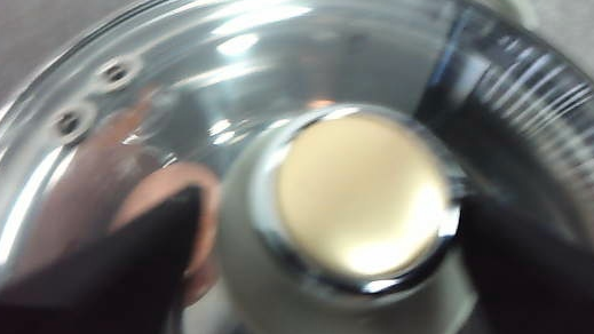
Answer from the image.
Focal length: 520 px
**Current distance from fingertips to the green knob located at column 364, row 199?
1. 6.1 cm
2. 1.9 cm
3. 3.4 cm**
2. 1.9 cm

